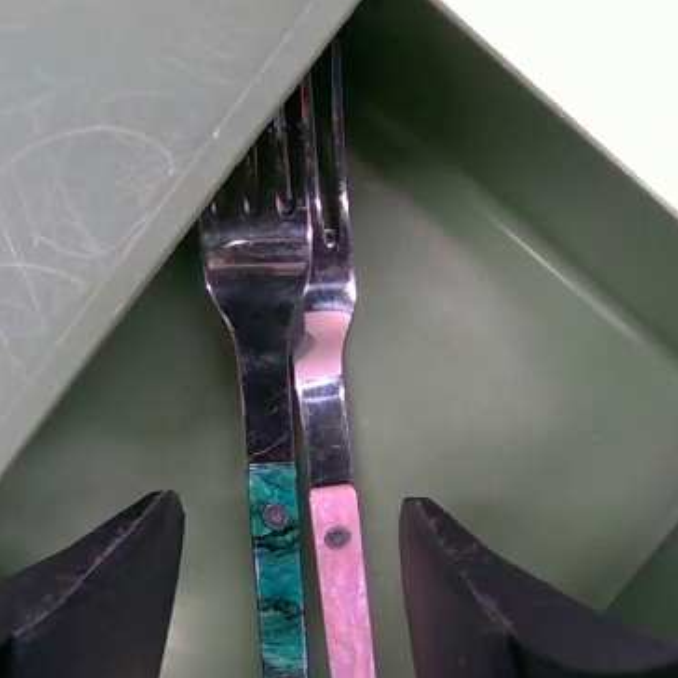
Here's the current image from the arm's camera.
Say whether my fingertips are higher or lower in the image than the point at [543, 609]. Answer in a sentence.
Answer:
In the image, the fingertips appear higher than the point at [543, 609].
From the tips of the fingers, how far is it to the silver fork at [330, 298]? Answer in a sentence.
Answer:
The silver fork at [330, 298] sits 5 cm from the gripper's fingertips.
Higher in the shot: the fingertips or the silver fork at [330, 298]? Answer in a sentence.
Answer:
In the shot, the silver fork at [330, 298] appears higher than the fingertips.
